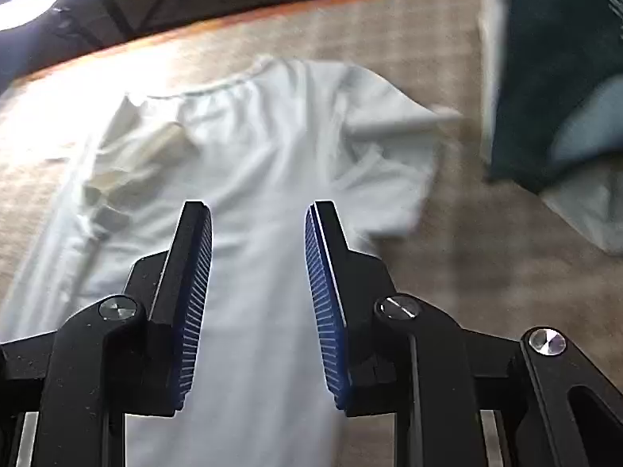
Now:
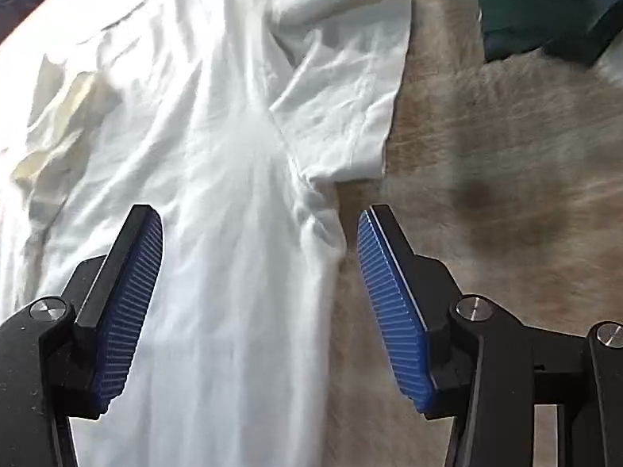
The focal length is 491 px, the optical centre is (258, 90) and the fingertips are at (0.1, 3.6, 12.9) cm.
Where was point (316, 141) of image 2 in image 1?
[366, 209]
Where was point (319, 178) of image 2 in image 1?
[369, 231]
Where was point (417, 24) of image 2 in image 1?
[442, 157]
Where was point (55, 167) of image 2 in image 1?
[130, 187]
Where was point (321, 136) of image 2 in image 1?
[370, 207]
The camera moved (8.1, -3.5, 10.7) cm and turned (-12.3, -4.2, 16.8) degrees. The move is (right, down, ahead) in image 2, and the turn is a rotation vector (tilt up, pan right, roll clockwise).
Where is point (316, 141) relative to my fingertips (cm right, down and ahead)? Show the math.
In image 1: (366, 209)
Lens distortion: too large to triangulate
Estimated depth ≈ 20.8 cm
Right of the camera = (x − centre x) × depth ÷ focal length = (316 − 258) × 20.8 ÷ 491 = 2.5 cm
Down from the camera = (y − centre y) × depth ÷ focal length = (141 − 90) × 20.8 ÷ 491 = 2.2 cm
Offset = (right, down, depth) − fingertips = (2.5, 2.2, 20.8) − (0.1, 3.6, 12.9) = (2.4, -1.4, 7.9) cm
Between the fingers? no
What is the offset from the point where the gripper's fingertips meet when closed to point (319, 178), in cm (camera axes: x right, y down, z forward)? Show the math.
In image 1: (369, 231)
Lens distortion: too large to triangulate
Estimated depth ≈ 19.4 cm
Right of the camera = (x − centre x) × depth ÷ focal length = (319 − 258) × 19.4 ÷ 491 = 2.4 cm
Down from the camera = (y − centre y) × depth ÷ focal length = (178 − 90) × 19.4 ÷ 491 = 3.5 cm
Offset = (right, down, depth) − fingertips = (2.4, 3.5, 19.4) − (0.1, 3.6, 12.9) = (2.3, -0.1, 6.5) cm
Between the fingers? no
